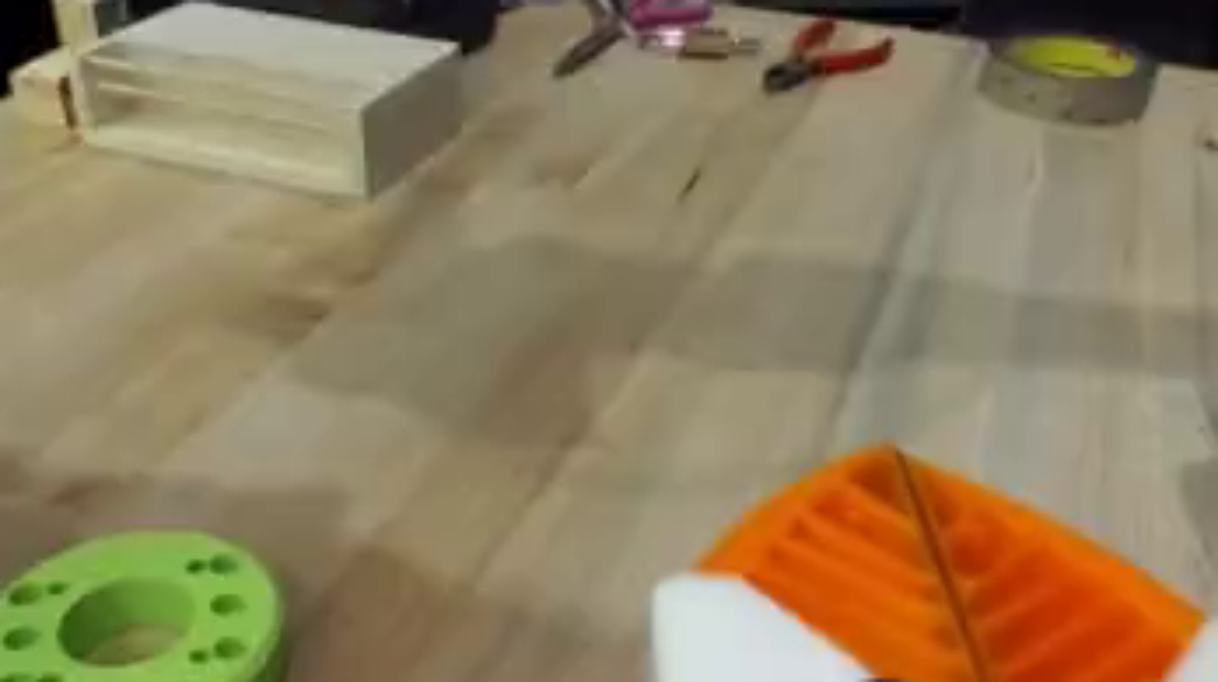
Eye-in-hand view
> what length is the wooden box
Use inches. Tell me briefly.
The estimate for the length of the wooden box is 8 in.
